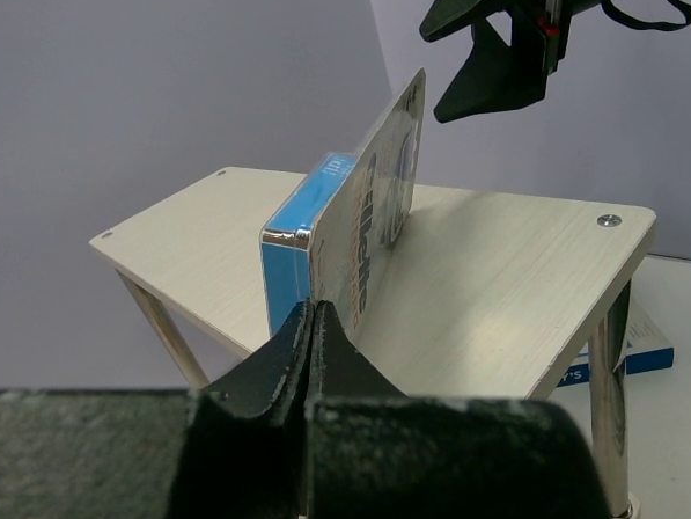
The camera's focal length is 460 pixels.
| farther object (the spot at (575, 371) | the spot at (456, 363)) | the spot at (575, 371) |
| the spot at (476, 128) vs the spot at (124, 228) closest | the spot at (124, 228) |
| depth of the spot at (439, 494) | 1.2 inches |
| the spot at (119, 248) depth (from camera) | 17.8 inches |
